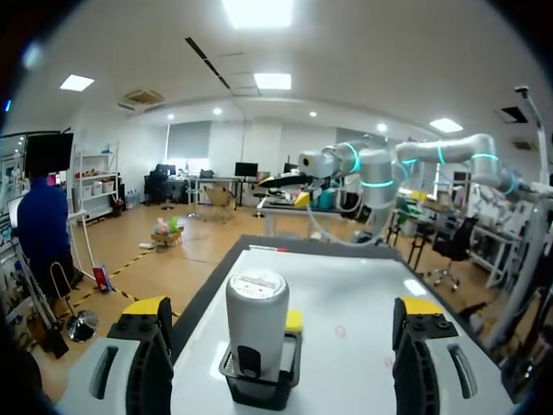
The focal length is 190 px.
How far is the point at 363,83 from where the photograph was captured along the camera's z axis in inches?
92.34

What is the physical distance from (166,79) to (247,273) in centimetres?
363.5

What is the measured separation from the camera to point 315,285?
463 mm

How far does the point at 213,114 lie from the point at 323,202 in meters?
4.247

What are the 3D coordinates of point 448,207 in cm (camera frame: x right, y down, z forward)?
(359.9, -7.6, 282.4)

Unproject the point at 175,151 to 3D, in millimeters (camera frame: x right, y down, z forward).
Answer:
(-2984, -1665, 4921)

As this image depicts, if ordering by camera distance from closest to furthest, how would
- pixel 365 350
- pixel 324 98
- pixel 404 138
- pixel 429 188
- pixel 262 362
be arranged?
1. pixel 262 362
2. pixel 365 350
3. pixel 324 98
4. pixel 429 188
5. pixel 404 138

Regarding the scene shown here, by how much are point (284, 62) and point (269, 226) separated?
2.248 m

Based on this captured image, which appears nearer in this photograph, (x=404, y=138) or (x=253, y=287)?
(x=253, y=287)

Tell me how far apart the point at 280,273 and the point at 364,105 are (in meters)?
3.931

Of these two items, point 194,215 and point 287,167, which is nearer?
point 194,215

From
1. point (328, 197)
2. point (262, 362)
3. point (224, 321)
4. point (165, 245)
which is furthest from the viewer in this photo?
point (165, 245)

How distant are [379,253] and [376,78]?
106.83 inches

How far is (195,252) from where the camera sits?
227.1 cm

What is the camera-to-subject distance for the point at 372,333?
0.924 ft

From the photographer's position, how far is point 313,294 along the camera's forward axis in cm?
42.3

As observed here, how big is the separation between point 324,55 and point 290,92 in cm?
147.2

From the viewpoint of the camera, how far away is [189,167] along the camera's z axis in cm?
504.0

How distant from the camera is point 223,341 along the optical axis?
10.31 inches

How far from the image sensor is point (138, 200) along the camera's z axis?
432.7 centimetres

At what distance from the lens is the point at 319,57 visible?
74.37 inches

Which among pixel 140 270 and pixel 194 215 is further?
pixel 194 215

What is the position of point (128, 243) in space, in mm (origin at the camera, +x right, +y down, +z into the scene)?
(-2198, 485, 2167)
